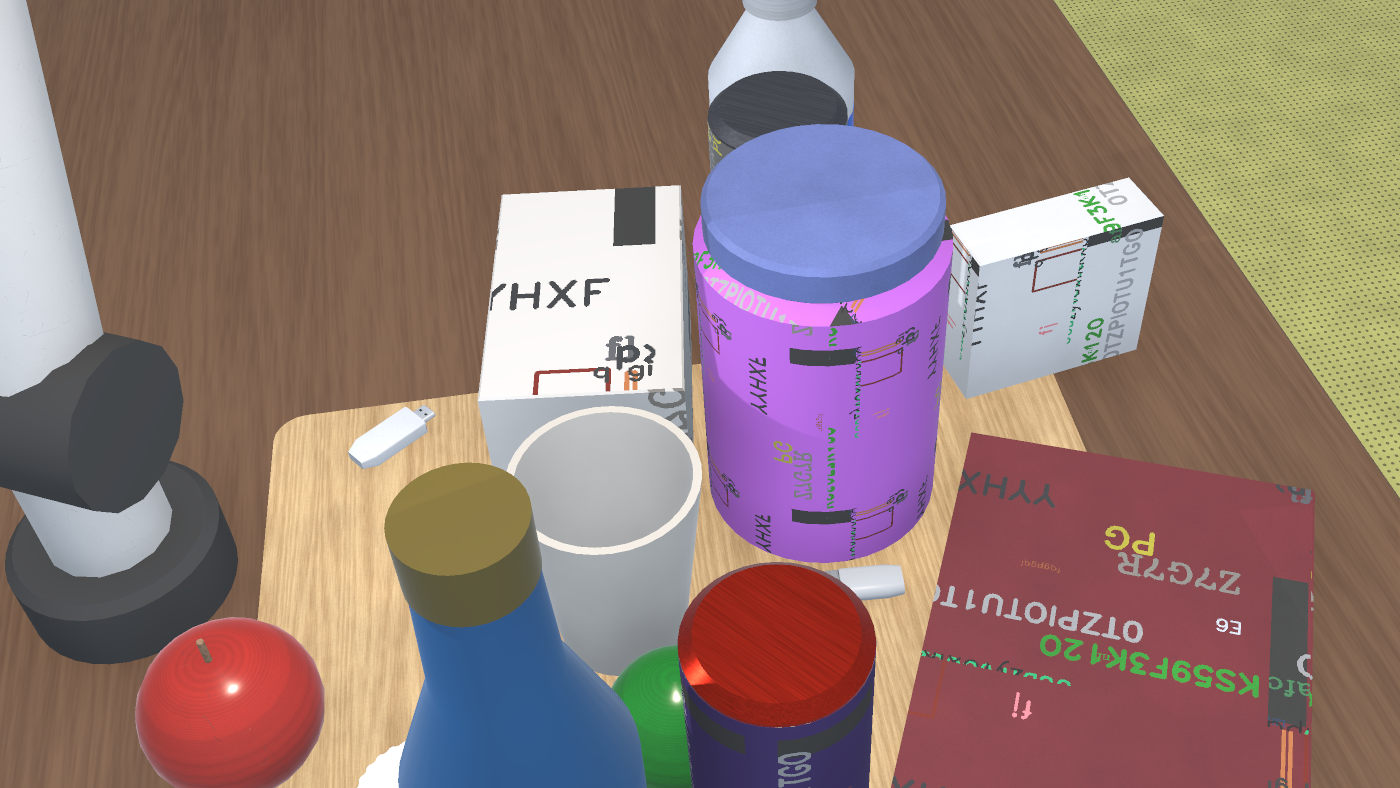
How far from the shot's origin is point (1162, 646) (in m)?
0.54

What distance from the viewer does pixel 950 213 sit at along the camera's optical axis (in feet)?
2.42

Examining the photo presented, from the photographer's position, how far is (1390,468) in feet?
5.77

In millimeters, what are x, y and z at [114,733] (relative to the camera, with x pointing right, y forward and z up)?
(-212, 552, -123)

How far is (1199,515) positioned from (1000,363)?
0.10m

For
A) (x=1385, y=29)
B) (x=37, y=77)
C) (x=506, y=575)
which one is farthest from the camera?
(x=1385, y=29)

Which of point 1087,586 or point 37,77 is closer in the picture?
point 37,77

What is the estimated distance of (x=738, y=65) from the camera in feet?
2.03

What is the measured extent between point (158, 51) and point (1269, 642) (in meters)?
0.68

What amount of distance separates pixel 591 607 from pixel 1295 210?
5.969 ft

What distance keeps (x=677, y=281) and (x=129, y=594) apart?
0.23m

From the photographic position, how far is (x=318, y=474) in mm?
636

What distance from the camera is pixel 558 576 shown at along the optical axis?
51.0cm

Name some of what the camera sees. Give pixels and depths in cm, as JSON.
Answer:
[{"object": "plug", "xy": [390, 437], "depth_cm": 63.9}]

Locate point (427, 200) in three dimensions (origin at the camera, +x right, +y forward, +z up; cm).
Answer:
(-13.7, 76.5, 9.7)

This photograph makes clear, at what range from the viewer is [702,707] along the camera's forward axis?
1.309 feet

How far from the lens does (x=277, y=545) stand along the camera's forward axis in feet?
2.00

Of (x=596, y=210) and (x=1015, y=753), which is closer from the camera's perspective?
(x=1015, y=753)
